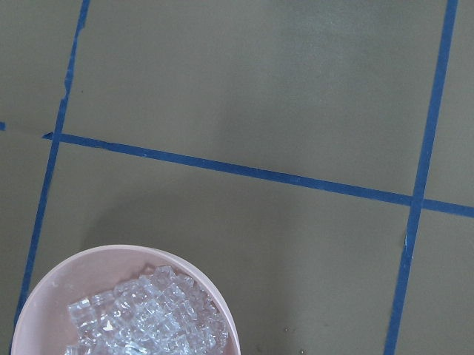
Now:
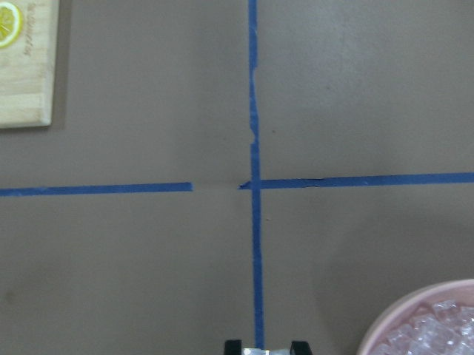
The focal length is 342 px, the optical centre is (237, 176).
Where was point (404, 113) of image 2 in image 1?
[191, 99]
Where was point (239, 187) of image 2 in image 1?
[43, 136]
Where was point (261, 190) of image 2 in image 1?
[60, 142]
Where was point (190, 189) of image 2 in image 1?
[3, 129]
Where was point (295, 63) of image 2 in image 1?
[115, 33]
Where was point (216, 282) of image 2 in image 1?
[6, 214]
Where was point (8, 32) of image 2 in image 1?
out of view
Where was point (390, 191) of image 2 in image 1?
[162, 166]
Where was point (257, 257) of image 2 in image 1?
[43, 199]
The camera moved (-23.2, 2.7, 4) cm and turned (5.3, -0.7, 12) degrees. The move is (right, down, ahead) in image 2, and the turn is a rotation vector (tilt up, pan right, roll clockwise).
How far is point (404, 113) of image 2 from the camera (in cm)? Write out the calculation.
In image 1: (191, 99)
Lens distortion: small
Without the rotation = (191, 99) rotated by (-5.3, 0.7, -12) degrees = (184, 142)
Disparity in x = 184 − 404 = -220 px
Pixels from centre = 184 − 237 = -53 px
Depth = (focal length × move right − pixels from centre × move ahead) ÷ disparity = (342 × (-23.2) − (-53) × 4) ÷ (-220) = (-7934.4 − (-212)) ÷ (-220) = -7722.4 ÷ (-220) = 35.1 cm
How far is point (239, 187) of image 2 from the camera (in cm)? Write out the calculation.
In image 1: (43, 136)
Lens distortion: small
Without the rotation = (43, 136) rotated by (-5.3, 0.7, -12) degrees = (48, 208)
Disparity in x = 48 − 239 = -191 px
Pixels from centre = 48 − 237 = -189 px
Depth = (focal length × move right − pixels from centre × move ahead) ÷ disparity = (342 × (-23.2) − (-189) × 4) ÷ (-191) = (-7934.4 − (-756)) ÷ (-191) = -7178.4 ÷ (-191) = 37.6 cm
